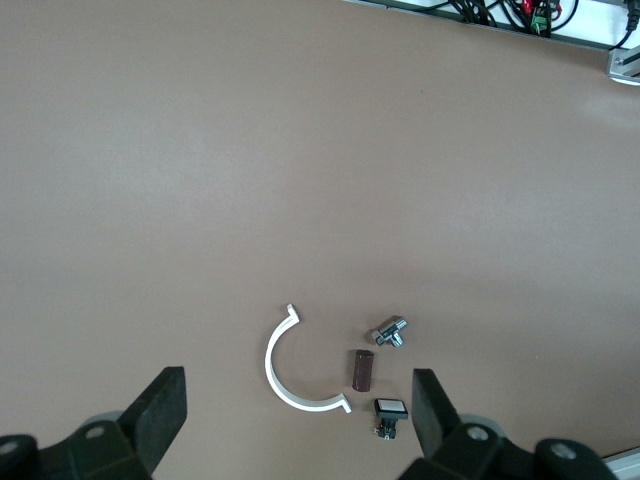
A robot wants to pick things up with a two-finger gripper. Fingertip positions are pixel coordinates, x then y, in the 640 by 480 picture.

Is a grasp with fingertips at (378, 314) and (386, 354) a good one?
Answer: Yes

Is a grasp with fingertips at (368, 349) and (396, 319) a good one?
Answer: No

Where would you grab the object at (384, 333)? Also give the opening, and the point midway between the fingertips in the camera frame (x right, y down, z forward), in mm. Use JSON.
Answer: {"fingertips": [[382, 318], [401, 347]], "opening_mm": 59, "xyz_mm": [113, 147, 639]}

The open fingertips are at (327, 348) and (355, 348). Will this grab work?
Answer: No

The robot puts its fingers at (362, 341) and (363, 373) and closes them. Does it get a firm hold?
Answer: No

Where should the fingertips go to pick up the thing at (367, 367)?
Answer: [[347, 368], [375, 369]]

